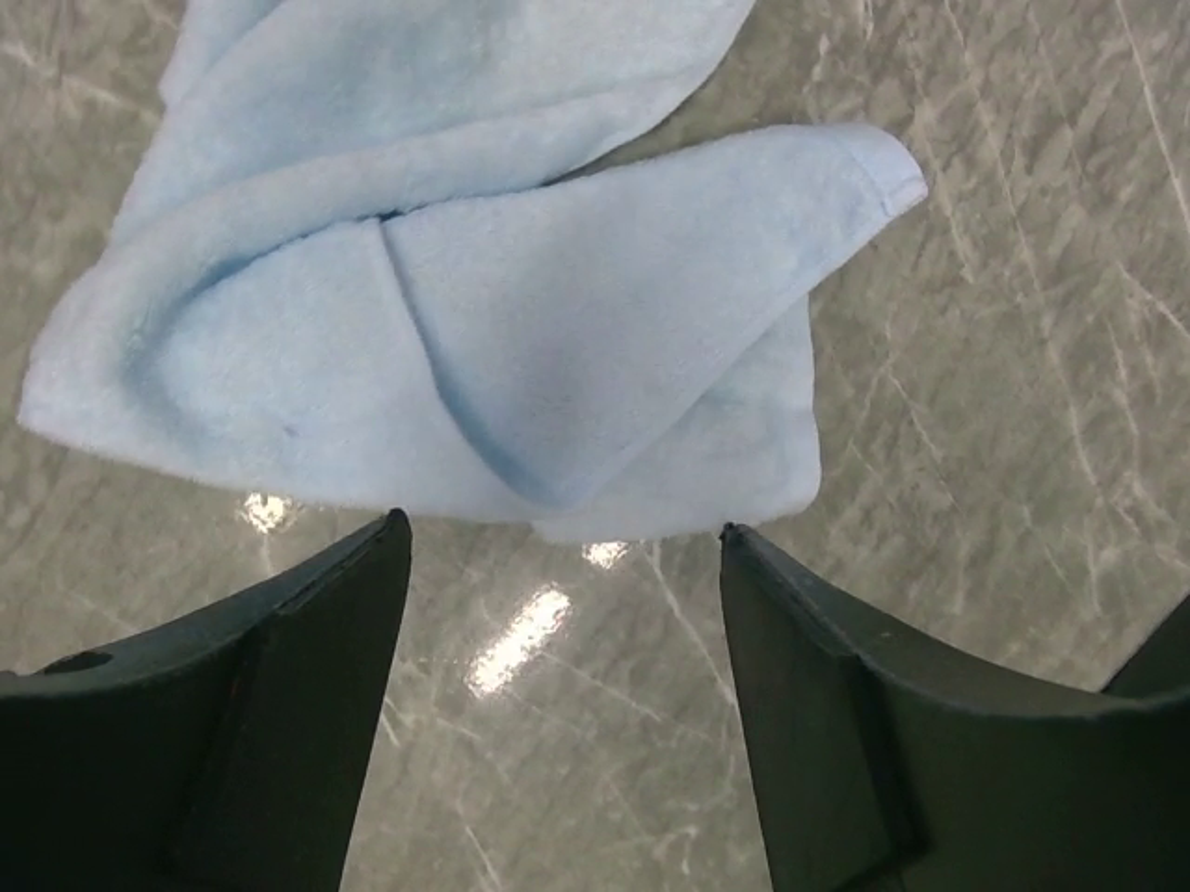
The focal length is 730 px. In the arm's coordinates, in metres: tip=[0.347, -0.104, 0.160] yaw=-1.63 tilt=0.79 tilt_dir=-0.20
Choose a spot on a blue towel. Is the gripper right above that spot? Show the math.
Blue towel: at (337, 314)
Going straight down, the gripper lands at: (538, 474)
Error right in the image ≈ -0.065 m
Error up in the image ≈ 0.052 m
Image right, in the arm's axes = (cos(yaw), sin(yaw)) = (cos(-1.63), sin(-1.63)) = (-0.059, -0.998)
Image up, in the arm's axes = (-sin(yaw), cos(yaw)) = (0.998, -0.059)
Move = error right × image right + error up × image up = -0.065 × (-0.059, -0.998) + 0.052 × (0.998, -0.059) = (0.056, 0.062) m
Goal = tip + move = (0.347, -0.104) + (0.056, 0.062) = (0.403, -0.042) m
Distance to move = √(0.056² + 0.062²) = 0.084 m
Lined up (within 0.02 m)? 0.084 ≥ 0.02, so no
